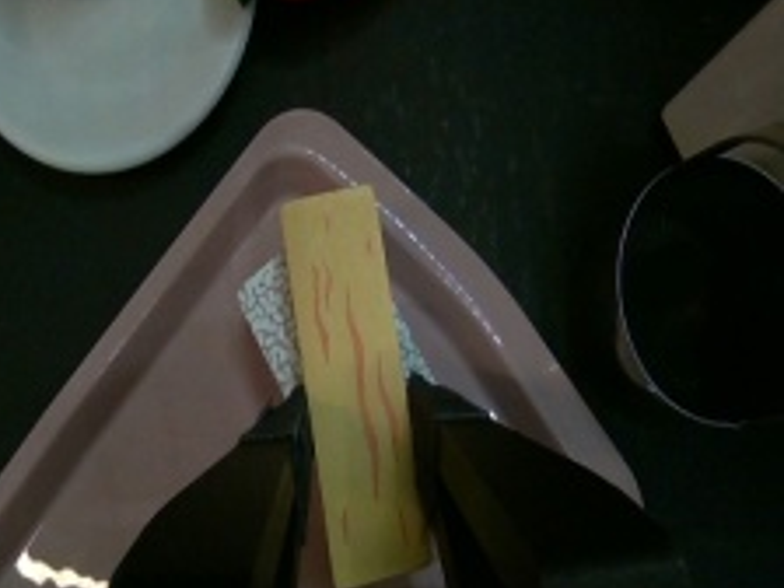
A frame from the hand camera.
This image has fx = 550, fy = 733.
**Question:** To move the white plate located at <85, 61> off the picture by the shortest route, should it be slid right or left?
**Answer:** Left.

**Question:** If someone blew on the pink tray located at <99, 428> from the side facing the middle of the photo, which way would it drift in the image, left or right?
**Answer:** Left.

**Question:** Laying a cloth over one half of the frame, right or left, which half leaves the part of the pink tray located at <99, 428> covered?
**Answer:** Left.

